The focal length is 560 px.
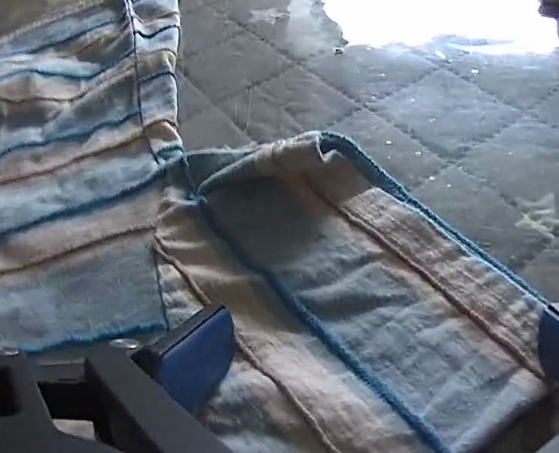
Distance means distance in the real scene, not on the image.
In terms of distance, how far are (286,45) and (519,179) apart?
160mm

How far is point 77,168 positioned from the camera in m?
0.241

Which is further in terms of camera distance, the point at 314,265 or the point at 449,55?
the point at 449,55

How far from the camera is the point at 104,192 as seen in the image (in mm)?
223

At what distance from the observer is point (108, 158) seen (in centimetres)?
24.0

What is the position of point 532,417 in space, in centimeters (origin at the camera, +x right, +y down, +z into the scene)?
(6.8, 5.5, 13.7)

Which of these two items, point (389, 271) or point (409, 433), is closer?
point (409, 433)

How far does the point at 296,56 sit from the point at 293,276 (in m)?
0.153

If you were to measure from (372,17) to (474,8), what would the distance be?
6.6 cm

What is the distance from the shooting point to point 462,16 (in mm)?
306

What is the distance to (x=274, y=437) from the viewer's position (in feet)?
0.485

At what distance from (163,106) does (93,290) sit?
10.8cm

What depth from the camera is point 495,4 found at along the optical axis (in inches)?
12.37

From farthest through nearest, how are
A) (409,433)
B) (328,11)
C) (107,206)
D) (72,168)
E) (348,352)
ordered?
1. (328,11)
2. (72,168)
3. (107,206)
4. (348,352)
5. (409,433)

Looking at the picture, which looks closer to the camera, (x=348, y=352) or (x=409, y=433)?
(x=409, y=433)

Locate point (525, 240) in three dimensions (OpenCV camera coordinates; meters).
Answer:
(0.086, 0.006, 0.182)

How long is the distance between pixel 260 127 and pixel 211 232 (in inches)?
2.84

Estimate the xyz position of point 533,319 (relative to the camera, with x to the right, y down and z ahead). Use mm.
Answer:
(78, 30, 159)

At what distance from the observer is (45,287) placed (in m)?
0.191

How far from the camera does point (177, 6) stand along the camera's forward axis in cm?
35.9

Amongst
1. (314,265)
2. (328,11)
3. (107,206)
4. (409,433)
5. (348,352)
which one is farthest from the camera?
(328,11)

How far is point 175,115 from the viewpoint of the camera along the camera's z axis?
0.250 m

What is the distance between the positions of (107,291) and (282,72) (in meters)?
0.155
